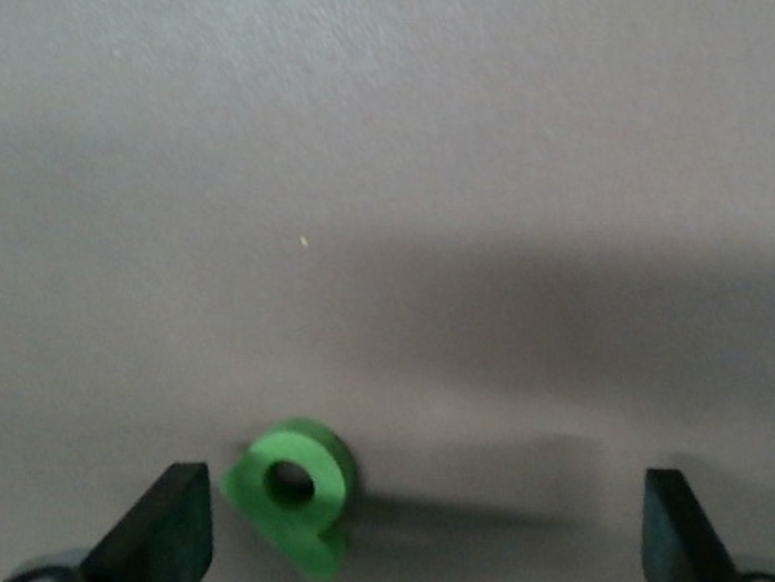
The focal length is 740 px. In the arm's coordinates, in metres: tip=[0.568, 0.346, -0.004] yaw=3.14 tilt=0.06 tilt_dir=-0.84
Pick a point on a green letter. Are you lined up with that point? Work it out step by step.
Green letter: at (296, 489)
Where the gripper would land: (433, 482)
Gap right in the picture ≈ -0.031 m
Gap up in the picture ≈ -0.001 m
Picture right, in the arm's axes = (cos(yaw), sin(yaw)) = (cos(3.14), sin(3.14)) = (-1.000, 0.002)
Picture up, in the arm's axes = (-sin(yaw), cos(yaw)) = (-0.002, -1.000)
Move = gap right * picture right + gap up * picture up = -0.031 * (-1.000, 0.002) + (-0.001) * (-0.002, -1.000) = (0.031, 0.001) m
Goal = tip + move = (0.568, 0.346) + (0.031, 0.001) = (0.599, 0.347) m
Length of the move = sqrt(0.031^2 + 0.001^2) = 0.031 m
Lined up (within 0.02 m)? 0.031 >= 0.02, so no
